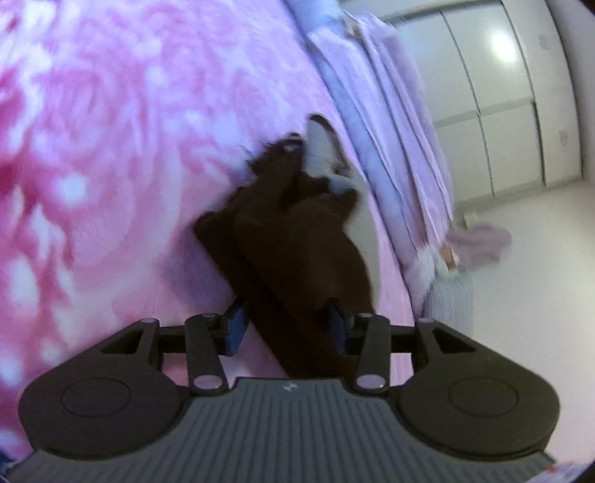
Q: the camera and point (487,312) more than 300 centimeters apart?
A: No.
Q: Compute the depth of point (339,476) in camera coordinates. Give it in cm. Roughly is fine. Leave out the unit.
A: 3
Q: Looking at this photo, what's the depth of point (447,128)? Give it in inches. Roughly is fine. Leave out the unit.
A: 73
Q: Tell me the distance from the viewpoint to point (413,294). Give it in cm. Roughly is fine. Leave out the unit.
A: 92
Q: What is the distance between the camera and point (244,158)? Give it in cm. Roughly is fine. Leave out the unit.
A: 22
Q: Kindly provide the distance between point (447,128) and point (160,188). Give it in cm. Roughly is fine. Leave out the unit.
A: 231
